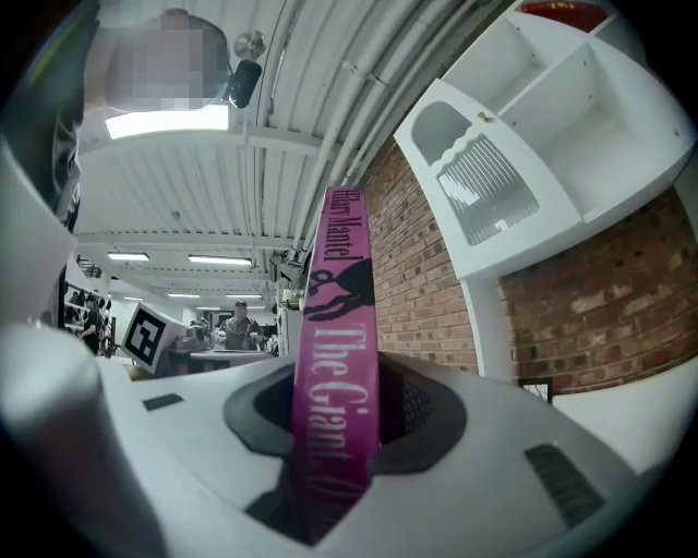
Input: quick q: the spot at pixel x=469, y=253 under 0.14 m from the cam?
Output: Nope
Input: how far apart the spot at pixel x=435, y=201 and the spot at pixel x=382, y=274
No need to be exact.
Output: Approximately 0.75 m
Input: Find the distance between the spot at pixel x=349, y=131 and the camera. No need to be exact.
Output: Approximately 1.10 m
